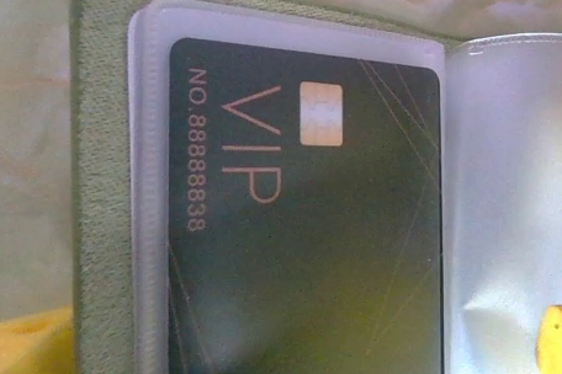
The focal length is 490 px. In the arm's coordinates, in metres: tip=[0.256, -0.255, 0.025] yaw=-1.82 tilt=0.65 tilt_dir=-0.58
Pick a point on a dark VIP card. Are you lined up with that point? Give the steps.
Dark VIP card: pixel (306, 260)
Going straight down, the gripper lands at: (323, 299)
Gap right in the image ≈ -0.007 m
Gap up in the image ≈ 0.010 m
Image right, in the arm's axes = (cos(yaw), sin(yaw)) = (cos(-1.82), sin(-1.82)) = (-0.247, -0.969)
Image up, in the arm's axes = (-sin(yaw), cos(yaw)) = (0.969, -0.247)
Move = gap right * image right + gap up * image up = -0.007 * (-0.247, -0.969) + 0.010 * (0.969, -0.247) = (0.011, 0.004) m
Target = tip + move = (0.256, -0.255) + (0.011, 0.004) = (0.267, -0.251) m
Length of the move = sqrt(0.011^2 + 0.004^2) = 0.012 m
Lined up (within 0.02 m)? 0.012 < 0.02, so yes
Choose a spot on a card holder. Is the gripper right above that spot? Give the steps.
Card holder: pixel (102, 223)
Going straight down, the gripper lands at: (323, 299)
Gap right in the image ≈ -0.038 m
Gap up in the image ≈ 0.016 m
Image right, in the arm's axes = (cos(yaw), sin(yaw)) = (cos(-1.82), sin(-1.82)) = (-0.247, -0.969)
Image up, in the arm's axes = (-sin(yaw), cos(yaw)) = (0.969, -0.247)
Move = gap right * image right + gap up * image up = -0.038 * (-0.247, -0.969) + 0.016 * (0.969, -0.247) = (0.025, 0.033) m
Target = tip + move = (0.256, -0.255) + (0.025, 0.033) = (0.281, -0.222) m
Length of the move = sqrt(0.025^2 + 0.033^2) = 0.041 m
Lined up (within 0.02 m)? 0.041 >= 0.02, so no
